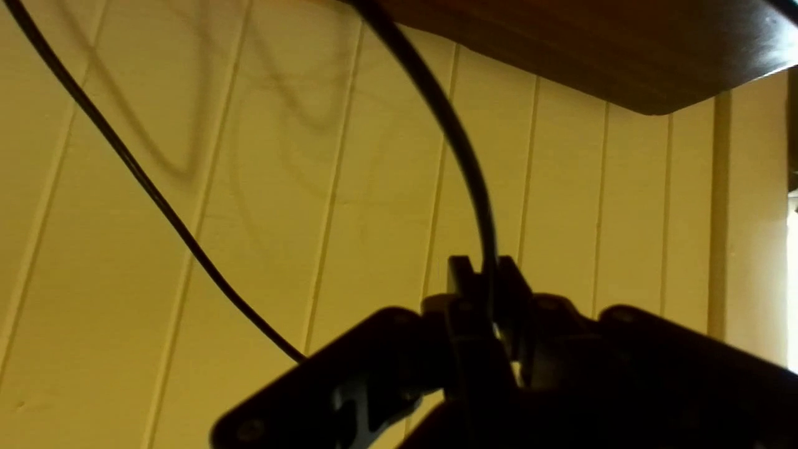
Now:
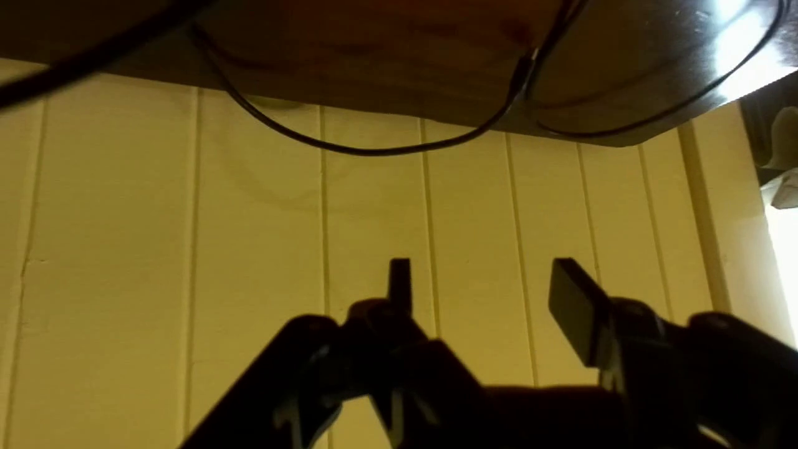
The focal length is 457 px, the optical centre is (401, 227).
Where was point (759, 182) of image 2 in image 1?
[788, 187]
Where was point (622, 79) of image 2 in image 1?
[655, 29]
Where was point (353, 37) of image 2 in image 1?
out of view
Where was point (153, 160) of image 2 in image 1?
[202, 26]
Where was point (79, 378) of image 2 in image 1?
[108, 197]
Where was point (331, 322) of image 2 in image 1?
on the gripper
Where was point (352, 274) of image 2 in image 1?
[362, 172]
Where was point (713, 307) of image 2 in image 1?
[709, 294]
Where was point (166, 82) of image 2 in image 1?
out of view
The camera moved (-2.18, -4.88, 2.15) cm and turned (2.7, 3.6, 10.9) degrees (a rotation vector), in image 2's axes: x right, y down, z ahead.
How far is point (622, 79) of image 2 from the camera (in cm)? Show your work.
Same point in image 1: (655, 29)
Lens distortion: small
With the camera's turn undone = (655, 29) rotated by (-2.7, -3.6, -10.9) degrees = (577, 20)
Disparity in y = 20 − 79 = -59 px
Pixels from centre = 20 − 227 = -207 px
Depth = (focal length × move down − pixels from centre × move ahead) / disparity = (457 × (-4.88) − (-207) × 2.15) / (-59) = (-2230.16 − (-445.05)) / (-59) = -1785.11 / (-59) = 30.3 cm
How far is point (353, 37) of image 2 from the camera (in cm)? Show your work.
Same point in image 1: out of view, so can't triangulate
Estimated depth ≈ 25.3 cm
